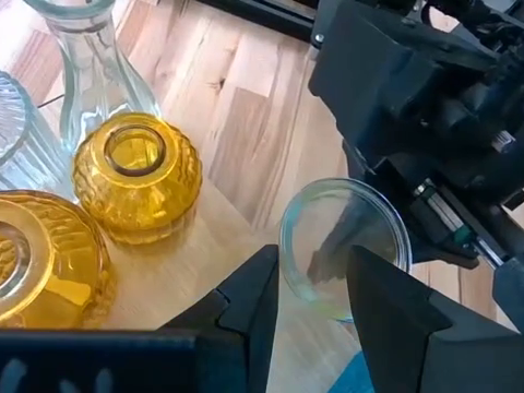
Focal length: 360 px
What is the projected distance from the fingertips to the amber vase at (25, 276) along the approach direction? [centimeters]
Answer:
1.0 cm
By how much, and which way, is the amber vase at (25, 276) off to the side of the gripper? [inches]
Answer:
Left: 4.0 in
